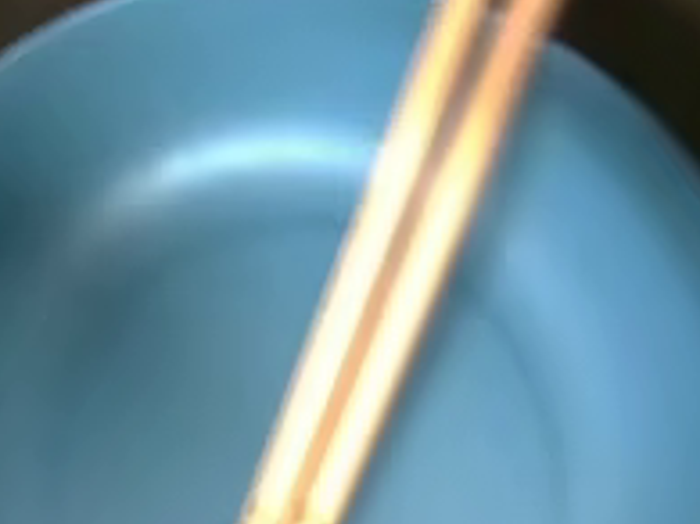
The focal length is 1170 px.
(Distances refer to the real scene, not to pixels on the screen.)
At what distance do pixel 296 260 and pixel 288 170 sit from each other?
0.020 m

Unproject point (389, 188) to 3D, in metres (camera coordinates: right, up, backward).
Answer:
(0.006, 0.014, -0.221)

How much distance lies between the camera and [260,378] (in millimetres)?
266

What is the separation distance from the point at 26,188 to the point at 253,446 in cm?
7.9

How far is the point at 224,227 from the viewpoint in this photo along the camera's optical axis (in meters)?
0.272

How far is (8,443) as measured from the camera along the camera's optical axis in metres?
0.271

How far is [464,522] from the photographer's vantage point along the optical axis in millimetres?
249

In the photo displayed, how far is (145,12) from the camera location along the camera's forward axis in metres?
0.237

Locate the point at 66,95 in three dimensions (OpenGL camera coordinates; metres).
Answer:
(-0.062, 0.037, -0.249)

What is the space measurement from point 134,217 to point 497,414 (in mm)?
94

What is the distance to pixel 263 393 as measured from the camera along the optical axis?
26.5 centimetres

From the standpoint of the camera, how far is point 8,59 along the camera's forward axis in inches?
9.42

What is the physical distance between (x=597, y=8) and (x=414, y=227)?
75 mm

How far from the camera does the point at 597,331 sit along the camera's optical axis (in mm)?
240

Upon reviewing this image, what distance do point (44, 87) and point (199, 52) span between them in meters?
0.035

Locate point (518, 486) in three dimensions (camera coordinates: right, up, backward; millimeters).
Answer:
(33, -46, -247)

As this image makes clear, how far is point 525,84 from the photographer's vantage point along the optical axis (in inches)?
8.70

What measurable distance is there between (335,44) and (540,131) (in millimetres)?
44
